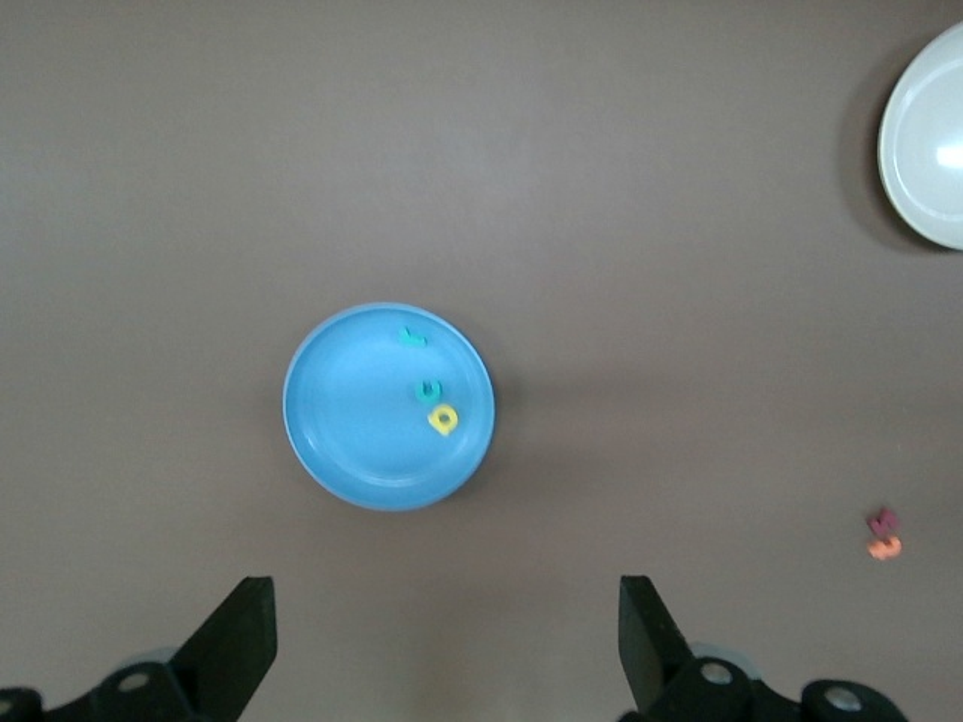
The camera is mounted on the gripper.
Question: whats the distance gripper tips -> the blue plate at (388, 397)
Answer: I'd put it at 409 millimeters.

